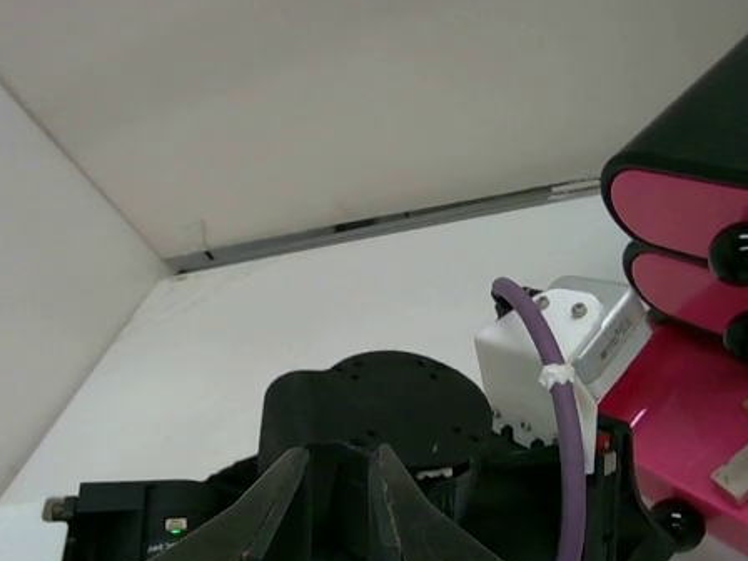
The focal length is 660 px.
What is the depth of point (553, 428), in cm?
26.4
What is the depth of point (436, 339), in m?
0.612
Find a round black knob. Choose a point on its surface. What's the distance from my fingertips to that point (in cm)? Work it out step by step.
Where the fingertips would meet: at (340, 459), depth: about 14.9 cm
Round black knob: at (745, 251), depth: about 30.0 cm
Ahead = object depth - fingertip depth = 30.0 - 14.9 = 15.1 cm
Right of the fingertips: about 18.0 cm
Down from the fingertips: about -7.5 cm
Distance = sqrt(ahead^2 + right^2 + down^2) = sqrt(15.1^2 + 18.0^2 + (-7.5)^2) = 24.7 cm
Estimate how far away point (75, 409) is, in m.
0.862
